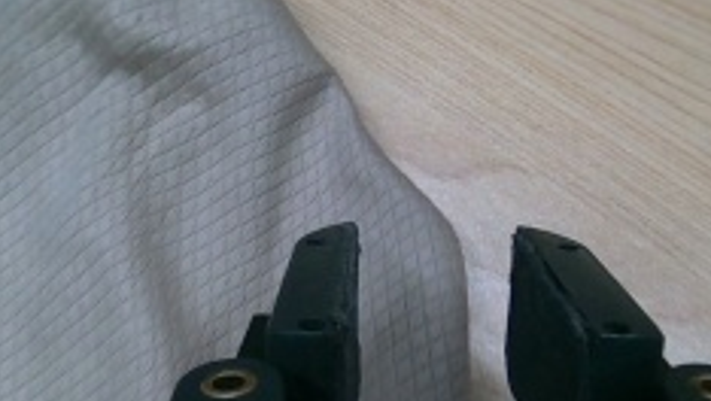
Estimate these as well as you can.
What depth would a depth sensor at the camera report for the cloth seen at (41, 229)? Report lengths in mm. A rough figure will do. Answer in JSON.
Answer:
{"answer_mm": 141}
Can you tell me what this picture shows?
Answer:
Two dark gripper fingers are poised over the edge of a greyish fabric with a diamond grid pattern, lying on a light wood-grain surface.
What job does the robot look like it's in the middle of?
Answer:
Possibly picking up or folding fabric
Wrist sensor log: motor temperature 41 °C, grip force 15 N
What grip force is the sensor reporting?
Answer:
15 N
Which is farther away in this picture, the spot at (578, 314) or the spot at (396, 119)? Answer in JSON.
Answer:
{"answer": "spot at (396, 119)"}
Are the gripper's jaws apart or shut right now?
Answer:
Open
